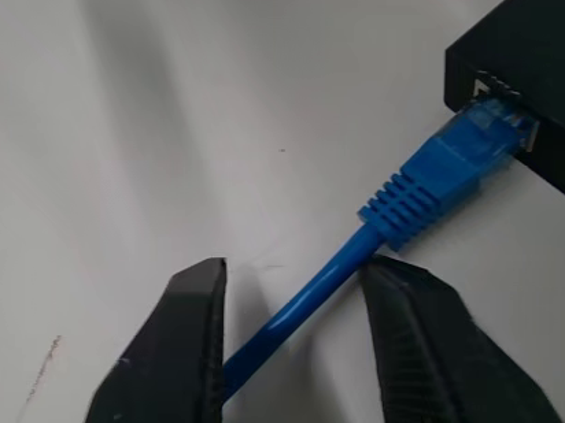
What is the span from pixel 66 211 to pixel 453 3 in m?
0.11

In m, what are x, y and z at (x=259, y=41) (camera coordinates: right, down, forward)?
(-0.006, -0.043, 0.139)

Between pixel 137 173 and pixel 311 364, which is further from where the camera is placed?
pixel 137 173

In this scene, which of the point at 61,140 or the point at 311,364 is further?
the point at 61,140

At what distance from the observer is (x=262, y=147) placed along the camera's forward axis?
0.13 metres

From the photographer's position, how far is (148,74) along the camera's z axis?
0.488 ft

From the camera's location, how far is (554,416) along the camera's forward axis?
0.210 feet

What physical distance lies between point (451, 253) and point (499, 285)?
1.0cm

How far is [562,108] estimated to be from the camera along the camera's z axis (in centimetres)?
9.0

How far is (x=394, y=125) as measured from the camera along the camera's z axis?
0.387 feet

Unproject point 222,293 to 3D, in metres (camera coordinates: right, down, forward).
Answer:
(-0.009, 0.013, 0.083)

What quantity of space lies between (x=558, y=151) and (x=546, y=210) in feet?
0.04

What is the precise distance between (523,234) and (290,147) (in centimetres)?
5.1

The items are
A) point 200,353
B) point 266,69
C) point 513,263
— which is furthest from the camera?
point 266,69

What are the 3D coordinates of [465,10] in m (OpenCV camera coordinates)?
(0.040, -0.045, 0.124)

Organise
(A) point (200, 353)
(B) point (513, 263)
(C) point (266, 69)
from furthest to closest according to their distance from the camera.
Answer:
(C) point (266, 69), (B) point (513, 263), (A) point (200, 353)

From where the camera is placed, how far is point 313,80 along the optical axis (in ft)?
0.42

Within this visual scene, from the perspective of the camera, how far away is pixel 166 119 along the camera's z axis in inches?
5.50

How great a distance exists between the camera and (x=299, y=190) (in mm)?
119

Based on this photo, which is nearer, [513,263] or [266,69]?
[513,263]

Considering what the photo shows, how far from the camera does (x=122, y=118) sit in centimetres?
14.5

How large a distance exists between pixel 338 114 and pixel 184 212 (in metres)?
0.04
